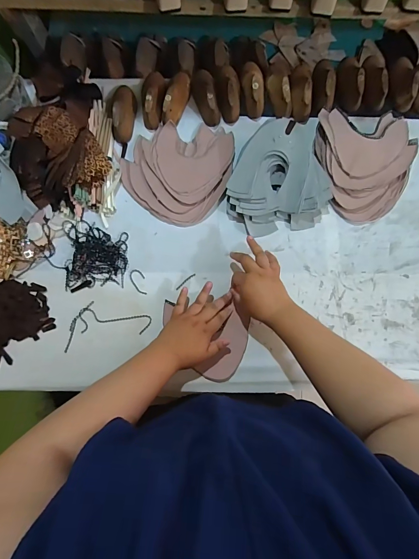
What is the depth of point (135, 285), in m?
0.629
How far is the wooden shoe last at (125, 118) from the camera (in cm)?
67.8
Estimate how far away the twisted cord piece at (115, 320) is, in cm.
60.8
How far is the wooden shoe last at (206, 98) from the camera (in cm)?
68.2
